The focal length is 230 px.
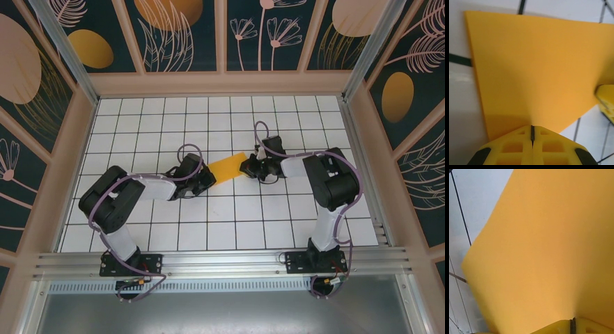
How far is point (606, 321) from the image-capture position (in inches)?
3.06

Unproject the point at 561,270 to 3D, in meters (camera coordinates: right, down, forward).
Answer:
(0.012, 0.008, 0.093)

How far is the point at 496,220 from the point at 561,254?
0.058m

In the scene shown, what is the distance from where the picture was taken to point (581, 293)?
0.086 meters

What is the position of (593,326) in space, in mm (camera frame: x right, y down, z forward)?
(22, 27, 80)

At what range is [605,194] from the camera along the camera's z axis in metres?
0.063

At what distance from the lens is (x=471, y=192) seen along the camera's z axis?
16.0cm

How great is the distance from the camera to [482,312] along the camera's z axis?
225mm

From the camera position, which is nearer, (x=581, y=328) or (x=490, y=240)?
(x=581, y=328)

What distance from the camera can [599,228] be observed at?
69 millimetres

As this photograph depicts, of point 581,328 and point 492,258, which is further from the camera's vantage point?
point 492,258

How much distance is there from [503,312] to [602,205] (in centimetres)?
12.7

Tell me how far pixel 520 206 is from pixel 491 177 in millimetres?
30

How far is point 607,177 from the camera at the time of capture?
0.061 m

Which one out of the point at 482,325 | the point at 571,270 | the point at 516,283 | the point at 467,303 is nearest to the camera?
the point at 571,270

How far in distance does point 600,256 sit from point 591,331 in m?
0.027

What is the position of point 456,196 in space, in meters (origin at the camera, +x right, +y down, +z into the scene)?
(-0.059, -0.044, 0.192)

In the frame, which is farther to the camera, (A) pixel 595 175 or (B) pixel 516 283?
(B) pixel 516 283

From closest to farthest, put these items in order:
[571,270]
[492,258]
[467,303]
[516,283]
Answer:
[571,270] → [516,283] → [492,258] → [467,303]

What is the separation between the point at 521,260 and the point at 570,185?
58 mm

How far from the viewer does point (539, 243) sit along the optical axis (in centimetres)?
10.2

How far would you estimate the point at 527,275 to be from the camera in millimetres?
121

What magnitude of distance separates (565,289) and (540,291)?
0.021m
